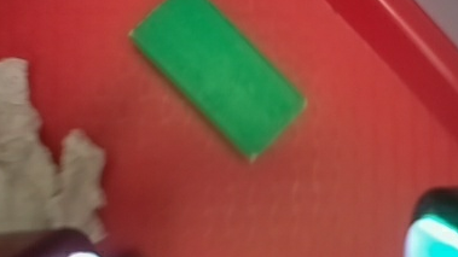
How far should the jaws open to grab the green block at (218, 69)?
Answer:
3.0 cm
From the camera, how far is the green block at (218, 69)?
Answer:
13.5 cm
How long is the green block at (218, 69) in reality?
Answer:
6.1 cm
